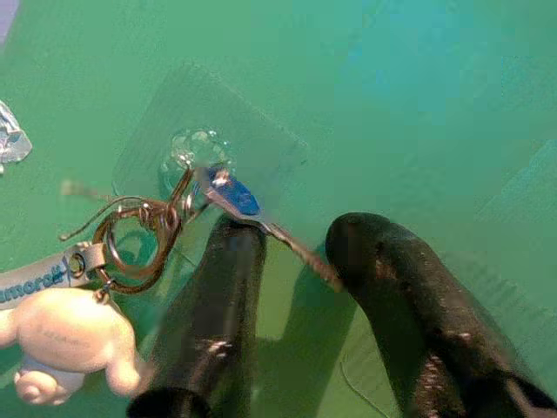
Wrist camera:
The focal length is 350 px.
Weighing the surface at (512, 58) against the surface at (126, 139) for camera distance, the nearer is the surface at (512, 58).
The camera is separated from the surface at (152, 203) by 109 mm.
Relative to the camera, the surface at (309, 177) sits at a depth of 112 mm.
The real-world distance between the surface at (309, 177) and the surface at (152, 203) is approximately 49 mm.
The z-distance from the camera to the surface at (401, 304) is 67 mm.
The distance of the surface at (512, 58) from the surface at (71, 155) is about 150 mm.
